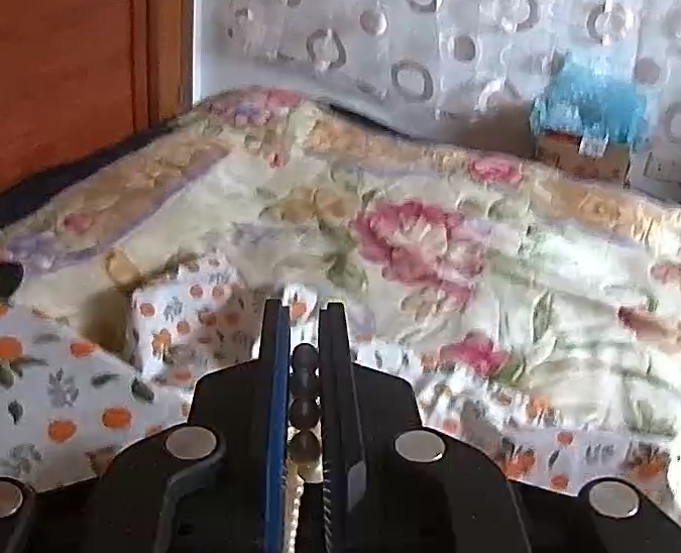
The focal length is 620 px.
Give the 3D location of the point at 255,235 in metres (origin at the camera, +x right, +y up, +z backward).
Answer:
(-0.151, 0.072, -1.102)

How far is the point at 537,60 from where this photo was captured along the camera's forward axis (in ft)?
6.15

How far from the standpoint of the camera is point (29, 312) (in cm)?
47.7

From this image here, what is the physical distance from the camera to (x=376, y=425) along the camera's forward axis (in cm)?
9.2

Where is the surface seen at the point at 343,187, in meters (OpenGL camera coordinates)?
(0.006, 0.184, -1.276)

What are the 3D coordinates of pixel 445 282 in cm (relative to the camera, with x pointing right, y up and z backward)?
(17.6, -1.2, -104.1)

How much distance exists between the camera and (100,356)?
451mm

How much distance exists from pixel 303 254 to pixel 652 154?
4.526 ft

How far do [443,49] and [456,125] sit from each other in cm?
27.3

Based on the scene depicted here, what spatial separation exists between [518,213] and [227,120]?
67.9 centimetres

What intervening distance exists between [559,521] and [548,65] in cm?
203.8

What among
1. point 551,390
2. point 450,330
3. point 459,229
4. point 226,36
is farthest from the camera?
point 226,36

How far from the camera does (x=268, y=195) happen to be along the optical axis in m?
1.22

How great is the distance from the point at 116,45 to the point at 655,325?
1199 millimetres

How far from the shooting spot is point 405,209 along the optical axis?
1228mm

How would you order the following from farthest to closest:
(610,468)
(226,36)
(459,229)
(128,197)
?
(226,36), (459,229), (128,197), (610,468)

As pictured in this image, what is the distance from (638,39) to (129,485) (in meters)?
2.05

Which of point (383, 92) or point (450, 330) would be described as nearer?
point (450, 330)

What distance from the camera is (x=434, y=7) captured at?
1897mm

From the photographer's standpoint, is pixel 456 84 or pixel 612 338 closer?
pixel 612 338

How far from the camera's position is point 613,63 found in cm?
178.3

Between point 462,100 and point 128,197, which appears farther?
point 462,100

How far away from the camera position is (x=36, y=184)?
1044 mm
